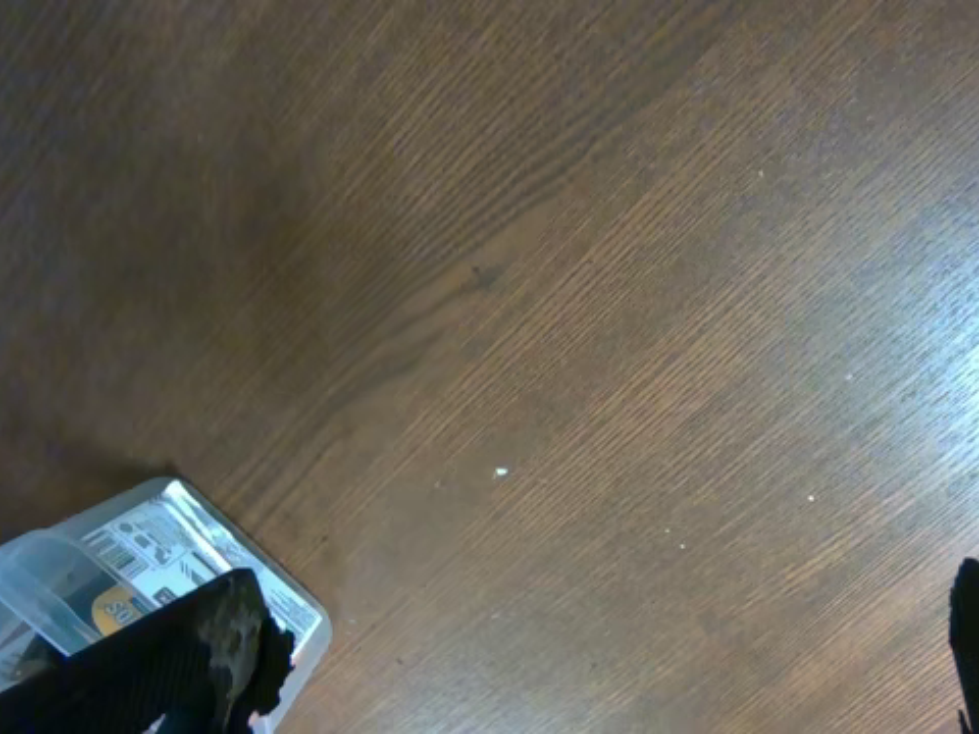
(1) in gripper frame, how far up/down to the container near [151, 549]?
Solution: down 10.4cm
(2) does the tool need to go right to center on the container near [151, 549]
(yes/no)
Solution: no
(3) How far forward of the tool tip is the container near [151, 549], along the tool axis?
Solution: 13.4cm
